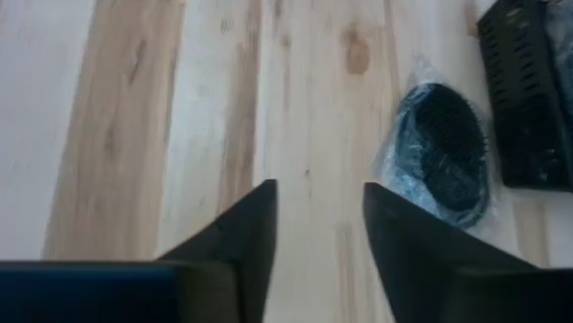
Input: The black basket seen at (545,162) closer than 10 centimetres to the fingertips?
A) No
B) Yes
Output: A) No
